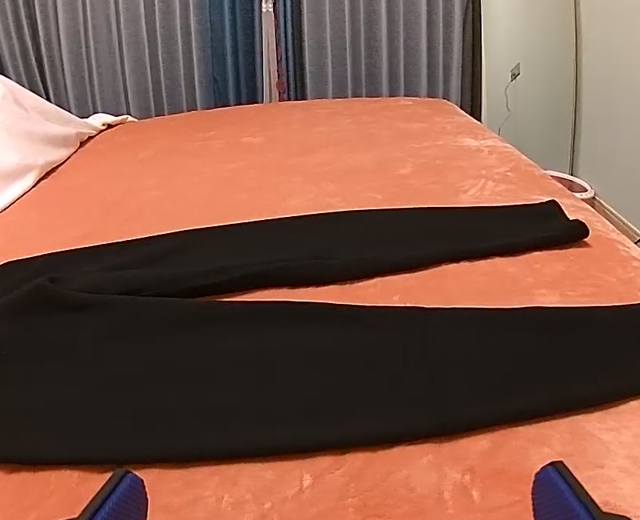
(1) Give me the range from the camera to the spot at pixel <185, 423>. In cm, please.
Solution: The spot at pixel <185, 423> sits about 32.0 centimetres away.
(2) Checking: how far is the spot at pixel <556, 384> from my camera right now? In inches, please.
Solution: The camera is 13.0 inches from the spot at pixel <556, 384>.
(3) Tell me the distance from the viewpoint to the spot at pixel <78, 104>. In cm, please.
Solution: 205.4 centimetres, roughly.
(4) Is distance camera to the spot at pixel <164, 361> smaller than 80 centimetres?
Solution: Yes.
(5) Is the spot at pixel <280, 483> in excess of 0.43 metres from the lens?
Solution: No.
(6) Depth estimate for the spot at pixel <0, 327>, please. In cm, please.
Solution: Depth: 43.1 centimetres.
